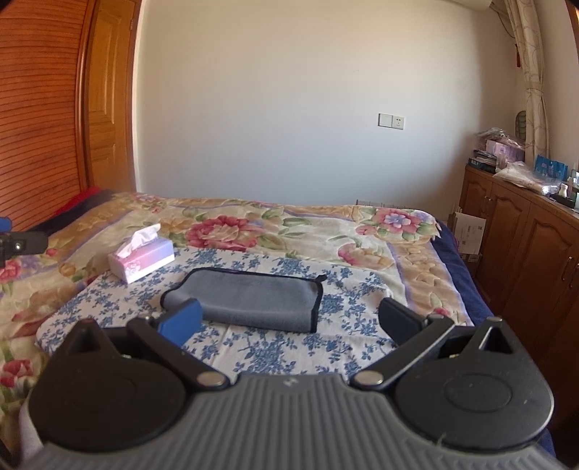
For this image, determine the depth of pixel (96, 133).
126.7 cm.
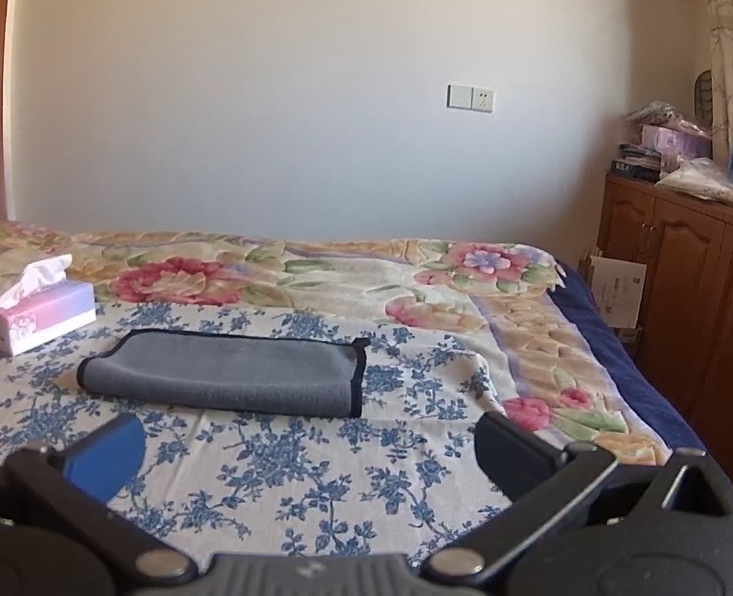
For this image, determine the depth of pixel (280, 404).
42.3 cm.
